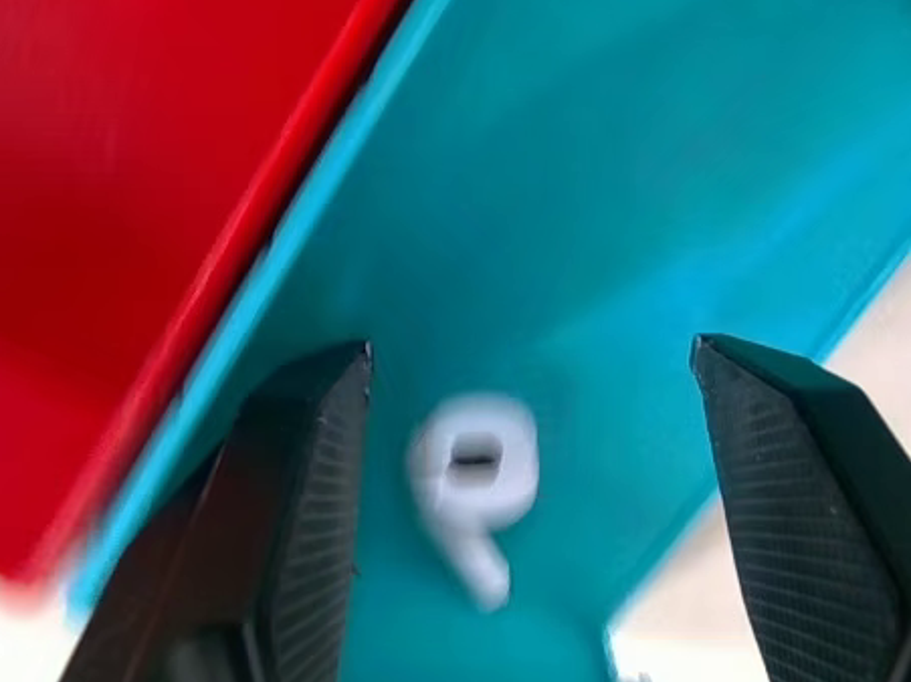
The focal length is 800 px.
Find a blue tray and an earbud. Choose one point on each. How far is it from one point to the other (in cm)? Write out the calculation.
Blue tray: at (568, 109), depth ≈ 10.3 cm
Earbud: at (473, 457), depth ≈ 11.4 cm
Difference across the image ≈ 4.9 cm
Depth difference = 11.4 − 10.3 = 1.1 cm
Straight-line distance = √(difference across the image² + depth difference²) = √(4.9² + 1.1²) = 5.0 cm
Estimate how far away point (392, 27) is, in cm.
8.1
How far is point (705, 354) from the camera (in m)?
0.099
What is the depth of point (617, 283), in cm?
11.7
